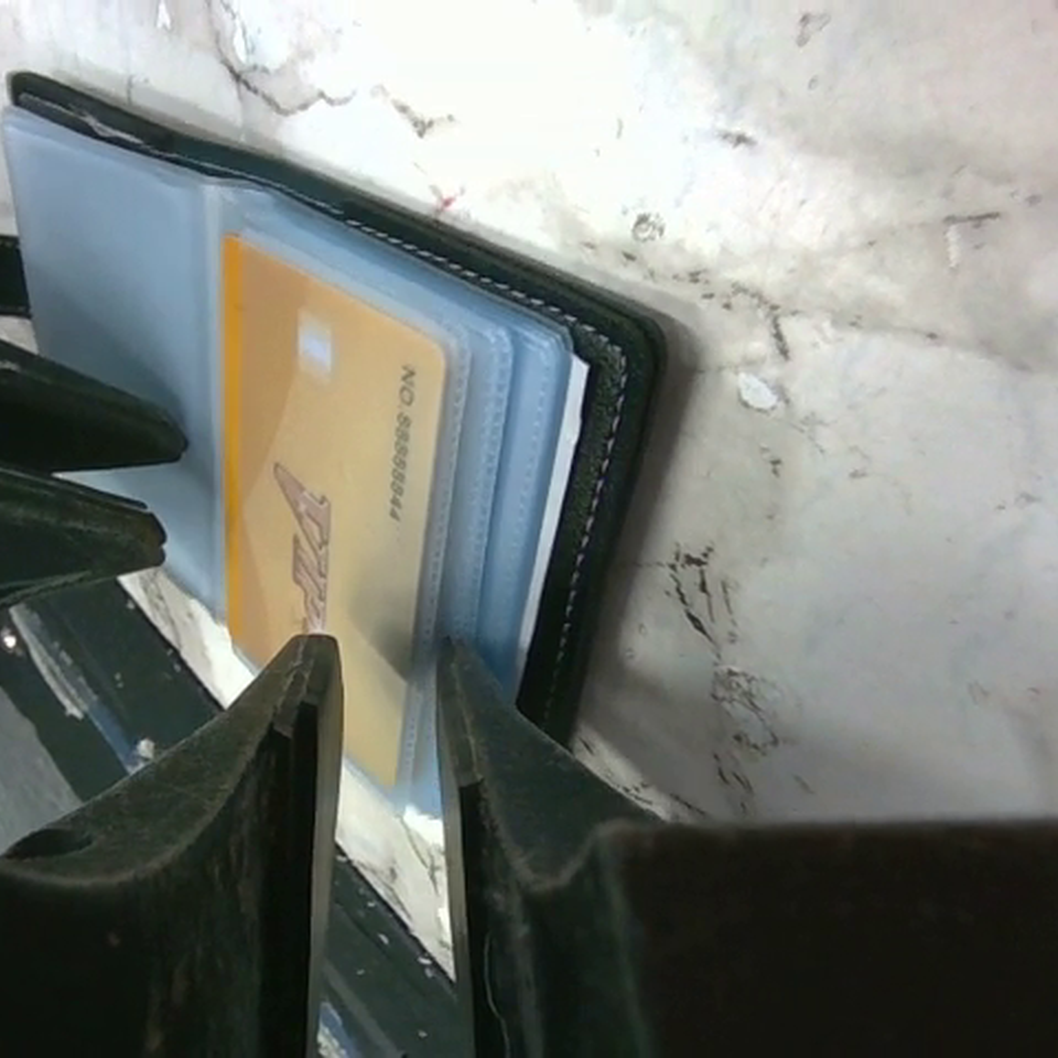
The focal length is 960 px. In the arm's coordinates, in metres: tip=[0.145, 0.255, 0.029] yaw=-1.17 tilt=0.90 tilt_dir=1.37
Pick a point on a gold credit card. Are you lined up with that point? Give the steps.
Gold credit card: at (329, 463)
Where the gripper would land, going straight down: (416, 641)
Offset right in the image: about -0.018 m
Offset up in the image: about 0.026 m
Image right, in the arm's axes = (cos(yaw), sin(yaw)) = (cos(-1.17), sin(-1.17)) = (0.390, -0.921)
Image up, in the arm's axes = (-sin(yaw), cos(yaw)) = (0.921, 0.390)
Move = offset right * image right + offset up * image up = -0.018 * (0.390, -0.921) + 0.026 * (0.921, 0.390) = (0.017, 0.027) m
Target = tip + move = (0.145, 0.255) + (0.017, 0.027) = (0.162, 0.282) m
Length of the move = sqrt(0.017^2 + 0.027^2) = 0.032 m
Lined up (within 0.02 m)? 0.032 >= 0.02, so no
